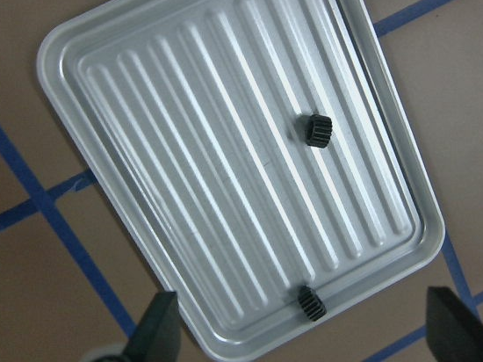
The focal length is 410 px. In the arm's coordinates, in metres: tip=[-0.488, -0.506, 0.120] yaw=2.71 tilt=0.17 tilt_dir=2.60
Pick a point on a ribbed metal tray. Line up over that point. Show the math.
Ribbed metal tray: pixel (184, 85)
Going straight down, the gripper lands at: (254, 208)
Offset right in the image: about -0.043 m
Offset up in the image: about 0.087 m
Image right, in the arm's axes = (cos(yaw), sin(yaw)) = (cos(2.71), sin(2.71)) = (-0.908, 0.418)
Image up, in the arm's axes = (-sin(yaw), cos(yaw)) = (-0.418, -0.908)
Move = offset right * image right + offset up * image up = -0.043 * (-0.908, 0.418) + 0.087 * (-0.418, -0.908) = (0.003, -0.097) m
Target = tip + move = (-0.488, -0.506) + (0.003, -0.097) = (-0.485, -0.603) m
Distance to move = sqrt(0.003^2 + (-0.097)^2) = 0.097 m
Lined up already (within 0.02 m)? 0.097 >= 0.02, so no
